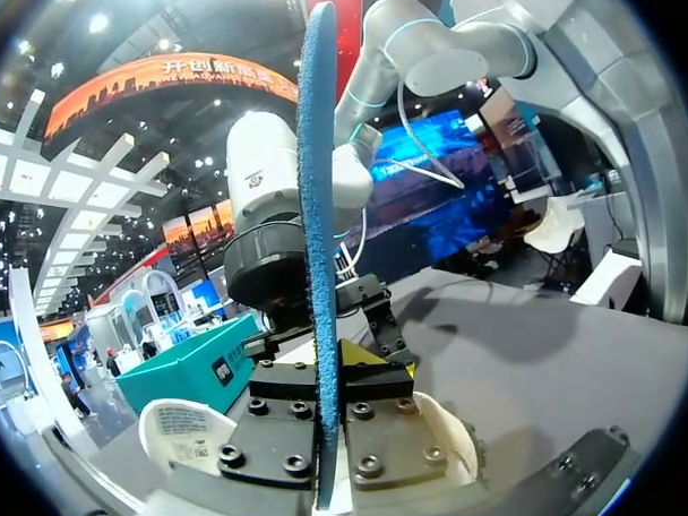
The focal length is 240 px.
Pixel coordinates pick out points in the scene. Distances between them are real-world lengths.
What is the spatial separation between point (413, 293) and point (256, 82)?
4367 millimetres

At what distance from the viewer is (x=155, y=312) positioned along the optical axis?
3.826m

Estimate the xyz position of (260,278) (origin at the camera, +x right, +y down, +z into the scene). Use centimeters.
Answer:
(-5.0, 1.3, 13.9)

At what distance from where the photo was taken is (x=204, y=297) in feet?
17.294

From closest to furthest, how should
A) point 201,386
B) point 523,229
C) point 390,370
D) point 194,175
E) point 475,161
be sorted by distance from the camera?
1. point 390,370
2. point 201,386
3. point 475,161
4. point 523,229
5. point 194,175

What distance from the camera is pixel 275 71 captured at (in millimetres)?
3589

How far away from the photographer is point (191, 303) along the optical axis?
4.894m

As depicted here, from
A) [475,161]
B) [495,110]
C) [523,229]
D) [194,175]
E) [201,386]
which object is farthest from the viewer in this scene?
[194,175]

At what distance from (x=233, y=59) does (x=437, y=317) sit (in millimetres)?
4375

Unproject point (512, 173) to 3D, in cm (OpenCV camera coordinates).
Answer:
(359.1, -177.0, 395.6)

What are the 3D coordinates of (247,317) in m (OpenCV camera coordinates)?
(-0.277, 0.172, 0.636)

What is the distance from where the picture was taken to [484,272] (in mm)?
2526

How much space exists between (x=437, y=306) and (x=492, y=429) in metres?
0.375

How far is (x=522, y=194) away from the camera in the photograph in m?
3.835

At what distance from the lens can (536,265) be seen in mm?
1856

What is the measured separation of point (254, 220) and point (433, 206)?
2383mm

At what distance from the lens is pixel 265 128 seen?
9.74 inches

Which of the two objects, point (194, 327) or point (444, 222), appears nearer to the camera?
point (444, 222)

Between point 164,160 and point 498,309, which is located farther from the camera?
point 164,160

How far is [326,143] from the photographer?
6.5cm

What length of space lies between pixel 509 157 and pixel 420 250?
374.4cm

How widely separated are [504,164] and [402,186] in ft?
11.717
